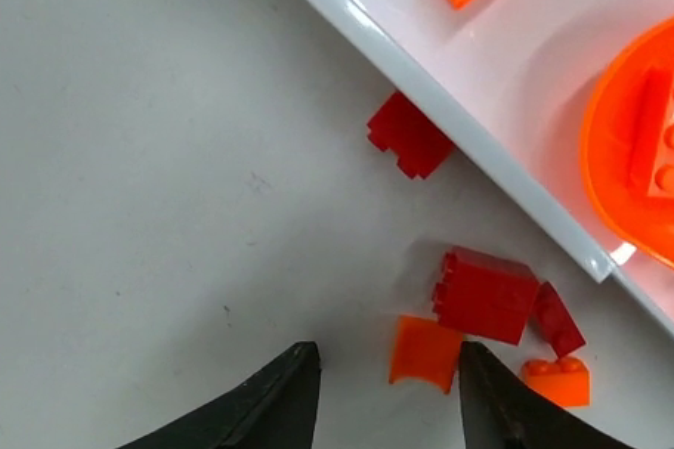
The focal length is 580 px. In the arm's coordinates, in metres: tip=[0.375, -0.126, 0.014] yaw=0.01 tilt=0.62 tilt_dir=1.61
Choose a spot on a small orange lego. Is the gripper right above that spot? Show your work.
Small orange lego: pixel (424, 347)
Going straight down, the gripper lands at: (385, 351)
Offset right in the picture ≈ 0.010 m
Offset up in the picture ≈ 0.002 m
Picture right, in the arm's axes = (cos(yaw), sin(yaw)) = (cos(0.01), sin(0.01)) = (1.000, 0.010)
Picture up, in the arm's axes = (-sin(yaw), cos(yaw)) = (-0.010, 1.000)
Move = offset right * picture right + offset up * picture up = 0.010 * (1.000, 0.010) + 0.002 * (-0.010, 1.000) = (0.010, 0.002) m
New position = tip + move = (0.375, -0.126) + (0.010, 0.002) = (0.385, -0.124) m
Distance to move = sqrt(0.010^2 + 0.002^2) = 0.010 m
Lined up (within 0.02 m)? 0.010 < 0.02, so yes
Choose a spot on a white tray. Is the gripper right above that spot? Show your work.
White tray: pixel (500, 71)
Going straight down, the gripper lands at: (385, 351)
Offset right in the picture ≈ 0.027 m
Offset up in the picture ≈ 0.068 m
Picture right, in the arm's axes = (cos(yaw), sin(yaw)) = (cos(0.01), sin(0.01)) = (1.000, 0.010)
Picture up, in the arm's axes = (-sin(yaw), cos(yaw)) = (-0.010, 1.000)
Move = offset right * picture right + offset up * picture up = 0.027 * (1.000, 0.010) + 0.068 * (-0.010, 1.000) = (0.026, 0.068) m
New position = tip + move = (0.375, -0.126) + (0.026, 0.068) = (0.401, -0.058) m
Distance to move = sqrt(0.026^2 + 0.068^2) = 0.073 m
Lined up (within 0.02 m)? 0.073 >= 0.02, so no
